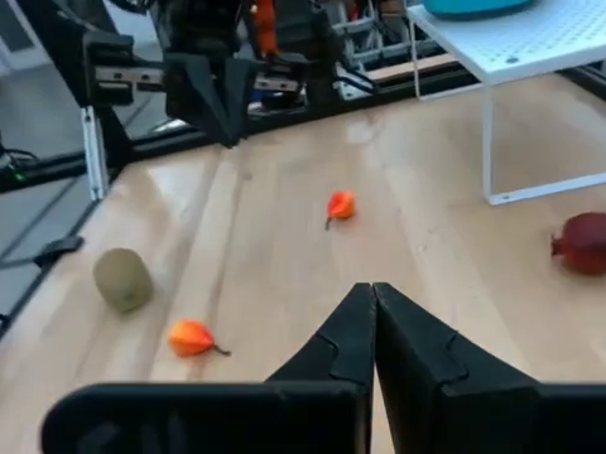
depth order the surface at (x=15, y=280) vs the surface at (x=9, y=406) - farther	the surface at (x=15, y=280)
depth order the surface at (x=239, y=259) vs the surface at (x=423, y=416) - farther	the surface at (x=239, y=259)
depth of the surface at (x=256, y=371)	31.6 cm
distance from camera to the surface at (x=3, y=360)	40.3 cm
distance the surface at (x=542, y=365) to the surface at (x=256, y=371)	20.3 cm
lens-to-surface at (x=542, y=365) distance	25.9 cm
